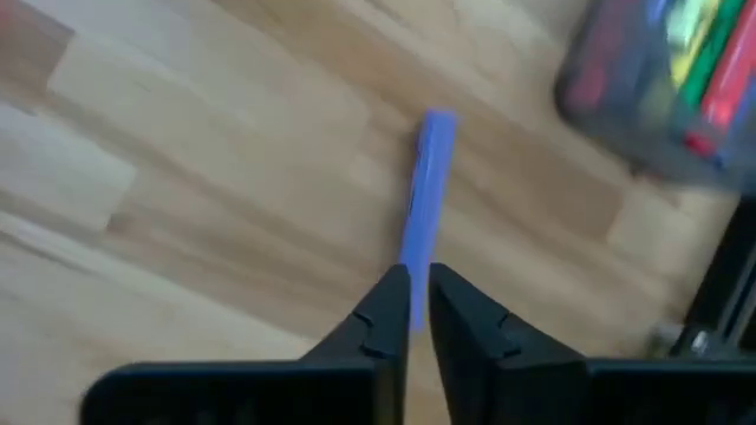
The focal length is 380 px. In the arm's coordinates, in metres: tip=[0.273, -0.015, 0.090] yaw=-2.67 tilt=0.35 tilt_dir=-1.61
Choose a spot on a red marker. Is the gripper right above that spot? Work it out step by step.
Red marker: pixel (728, 84)
Spot straight below the gripper: (371, 236)
Error right in the picture ~ 0.203 m
Error up in the picture ~ 0.086 m
Picture right, in the arm's axes = (cos(yaw), sin(yaw)) = (cos(-2.67), sin(-2.67)) = (-0.891, -0.454)
Picture up, in the arm's axes = (-sin(yaw), cos(yaw)) = (0.454, -0.891)
Move = error right * picture right + error up * picture up = 0.203 * (-0.891, -0.454) + 0.086 * (0.454, -0.891) = (-0.142, -0.169) m
Goal = tip + move = (0.273, -0.015) + (-0.142, -0.169) = (0.131, -0.184) m
Distance to move = sqrt((-0.142)**2 + (-0.169)**2) = 0.221 m
Lined up (within 0.02 m)? 0.221 >= 0.02, so no
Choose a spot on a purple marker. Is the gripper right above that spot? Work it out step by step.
Purple marker: pixel (440, 123)
Spot straight below the gripper: (371, 236)
Error right in the picture ~ 0.036 m
Error up in the picture ~ 0.061 m
Picture right, in the arm's axes = (cos(yaw), sin(yaw)) = (cos(-2.67), sin(-2.67)) = (-0.891, -0.454)
Picture up, in the arm's axes = (-sin(yaw), cos(yaw)) = (0.454, -0.891)
Move = error right * picture right + error up * picture up = 0.036 * (-0.891, -0.454) + 0.061 * (0.454, -0.891) = (-0.004, -0.071) m
Goal = tip + move = (0.273, -0.015) + (-0.004, -0.071) = (0.269, -0.086) m
Distance to move = sqrt((-0.004)**2 + (-0.071)**2) = 0.071 m
Lined up (within 0.02 m)? 0.071 >= 0.02, so no
